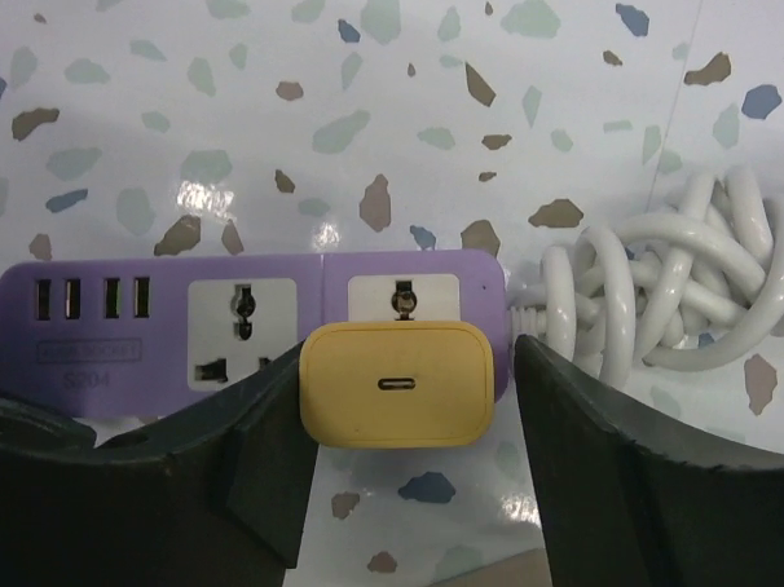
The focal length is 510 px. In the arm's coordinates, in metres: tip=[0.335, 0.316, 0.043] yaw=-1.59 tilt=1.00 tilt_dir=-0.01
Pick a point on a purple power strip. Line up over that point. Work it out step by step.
Purple power strip: at (84, 363)
Going straight down, the gripper lands at: (419, 348)
Offset right in the picture: about -0.102 m
Offset up in the picture: about -0.005 m
Picture right, in the arm's axes = (cos(yaw), sin(yaw)) = (cos(-1.59), sin(-1.59)) = (-0.019, -1.000)
Picture up, in the arm's axes = (-sin(yaw), cos(yaw)) = (1.000, -0.019)
Move = offset right * picture right + offset up * picture up = -0.102 * (-0.019, -1.000) + (-0.005) * (1.000, -0.019) = (-0.003, 0.102) m
Goal = tip + move = (0.335, 0.316) + (-0.003, 0.102) = (0.332, 0.418) m
Distance to move = sqrt((-0.003)^2 + 0.102^2) = 0.102 m
Lined up before the move (within 0.02 m)? 0.102 >= 0.02, so no
